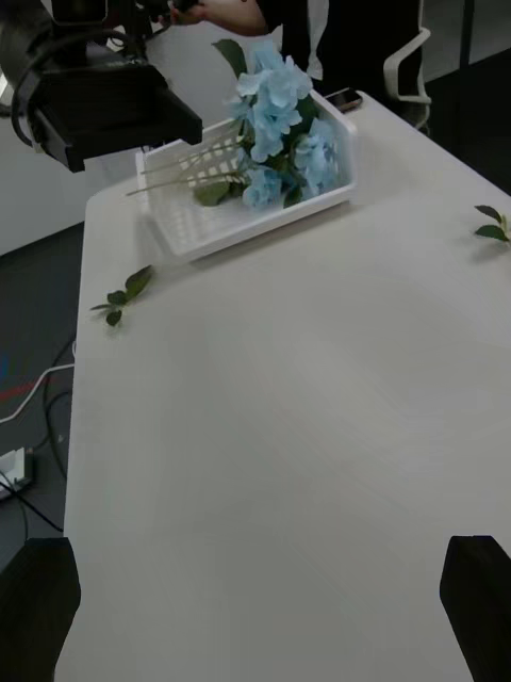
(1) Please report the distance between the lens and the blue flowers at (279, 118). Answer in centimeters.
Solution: 68.5 centimeters
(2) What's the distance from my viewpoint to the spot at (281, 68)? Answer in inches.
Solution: 26.3 inches
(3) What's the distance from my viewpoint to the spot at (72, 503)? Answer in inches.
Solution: 20.0 inches
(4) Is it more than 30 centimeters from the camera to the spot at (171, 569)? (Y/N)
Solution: Y
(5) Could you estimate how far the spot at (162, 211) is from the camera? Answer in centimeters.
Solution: 77.1 centimeters
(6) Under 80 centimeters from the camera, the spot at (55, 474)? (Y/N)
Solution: N
